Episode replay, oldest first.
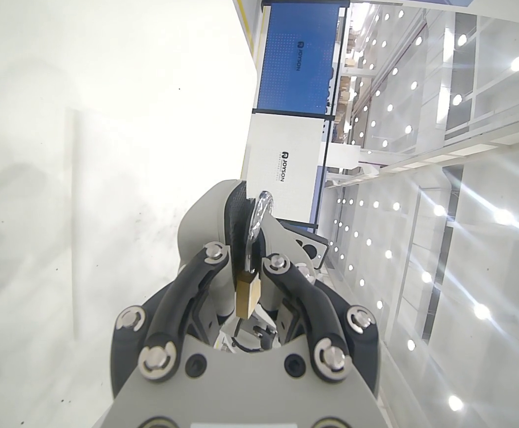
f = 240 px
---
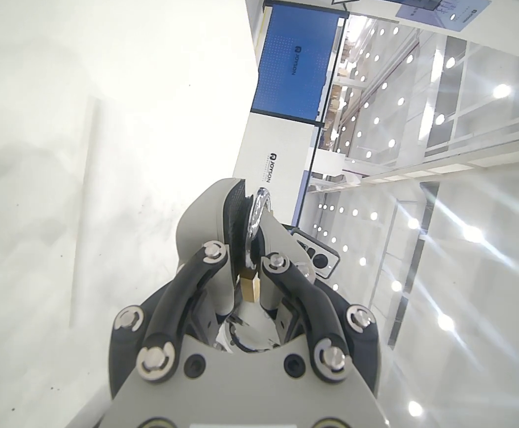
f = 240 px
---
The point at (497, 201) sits three hundred seventy-four centimetres from the camera.
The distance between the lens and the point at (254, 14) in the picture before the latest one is two hundred fifty-three centimetres.
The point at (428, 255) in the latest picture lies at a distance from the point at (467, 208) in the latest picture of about one hundred ten centimetres.
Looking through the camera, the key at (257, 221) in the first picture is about eleven centimetres away.
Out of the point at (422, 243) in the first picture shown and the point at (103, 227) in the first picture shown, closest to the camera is the point at (103, 227) in the first picture shown.
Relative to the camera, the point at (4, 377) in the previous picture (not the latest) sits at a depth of fourteen centimetres.
